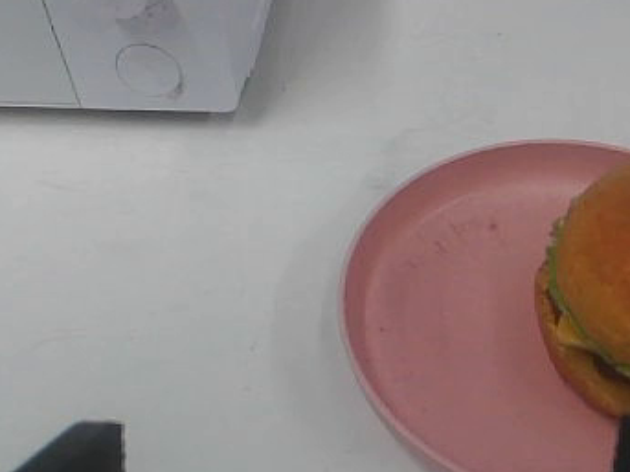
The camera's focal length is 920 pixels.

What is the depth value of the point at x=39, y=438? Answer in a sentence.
I'd estimate 41.7 cm.
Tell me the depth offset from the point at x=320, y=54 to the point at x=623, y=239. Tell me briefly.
Roughly -25.3 cm.
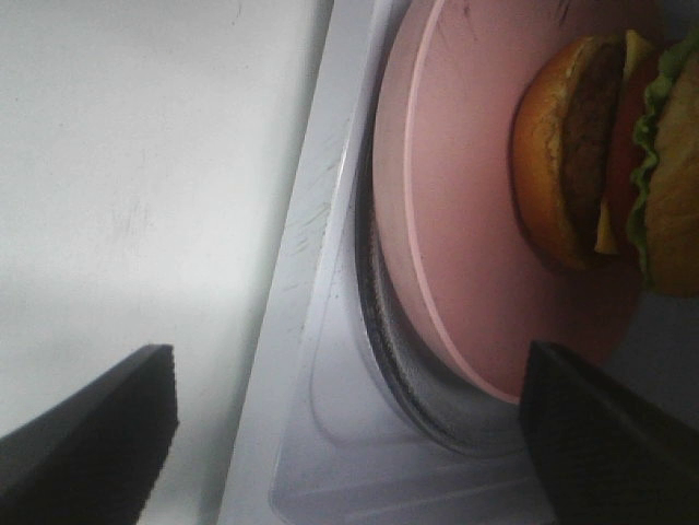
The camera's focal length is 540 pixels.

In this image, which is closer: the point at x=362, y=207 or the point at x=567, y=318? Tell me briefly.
The point at x=362, y=207, I think.
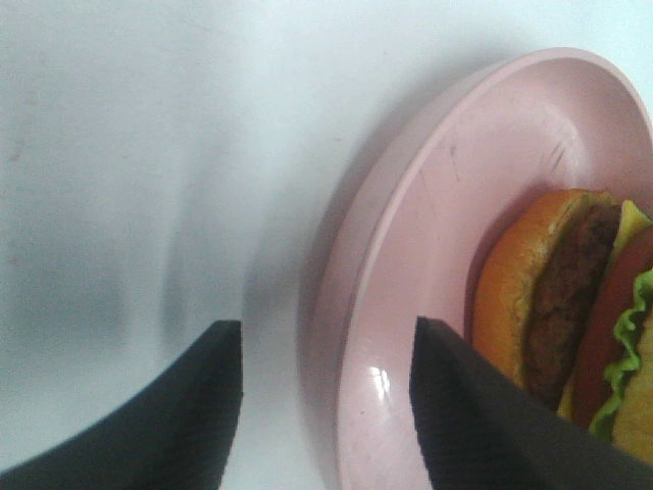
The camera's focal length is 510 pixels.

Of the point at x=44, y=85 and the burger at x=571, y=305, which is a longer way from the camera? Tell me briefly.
the burger at x=571, y=305
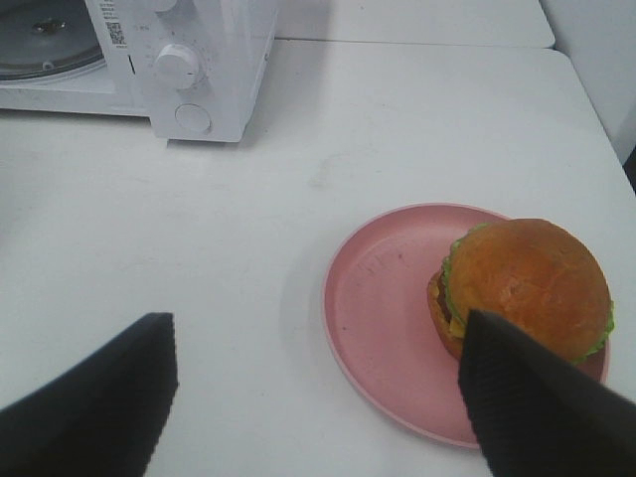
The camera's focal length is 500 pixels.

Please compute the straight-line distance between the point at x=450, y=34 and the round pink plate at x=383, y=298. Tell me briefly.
Just about 46.3 cm.
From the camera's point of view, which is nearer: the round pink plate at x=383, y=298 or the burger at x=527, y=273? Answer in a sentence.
The burger is closer to the camera.
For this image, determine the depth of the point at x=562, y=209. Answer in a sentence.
The camera is 48.4 cm from the point at x=562, y=209.
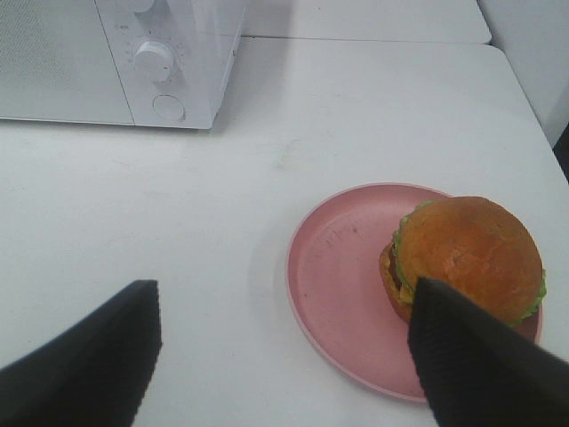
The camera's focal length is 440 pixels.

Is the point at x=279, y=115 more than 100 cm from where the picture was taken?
No.
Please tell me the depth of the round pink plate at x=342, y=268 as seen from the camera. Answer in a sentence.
I'd say 41.2 cm.
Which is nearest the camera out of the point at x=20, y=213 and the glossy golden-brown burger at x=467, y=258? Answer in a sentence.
The nearer one is the glossy golden-brown burger at x=467, y=258.
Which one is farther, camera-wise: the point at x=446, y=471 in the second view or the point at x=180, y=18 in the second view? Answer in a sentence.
The more distant is the point at x=446, y=471 in the second view.
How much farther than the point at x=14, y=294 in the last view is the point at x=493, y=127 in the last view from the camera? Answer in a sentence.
The point at x=493, y=127 in the last view is farther by 15.7 cm.
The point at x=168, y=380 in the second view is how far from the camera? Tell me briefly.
Somewhere near 11.4 cm.
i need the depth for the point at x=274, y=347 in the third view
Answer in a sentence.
I'd say 15.3 cm.
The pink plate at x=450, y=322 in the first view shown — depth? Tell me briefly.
About 43.6 cm.
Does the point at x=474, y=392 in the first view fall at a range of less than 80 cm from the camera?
Yes.
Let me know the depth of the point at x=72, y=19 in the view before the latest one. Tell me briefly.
Maybe 61.5 cm.
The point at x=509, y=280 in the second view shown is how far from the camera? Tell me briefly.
25.2 cm.
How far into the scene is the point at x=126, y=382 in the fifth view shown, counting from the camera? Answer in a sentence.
The point at x=126, y=382 in the fifth view shown sits about 9.7 cm away.
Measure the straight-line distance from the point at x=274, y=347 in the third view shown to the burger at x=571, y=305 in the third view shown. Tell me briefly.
Just about 10.3 cm.
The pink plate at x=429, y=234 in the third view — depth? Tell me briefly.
Estimated at 19.0 cm.
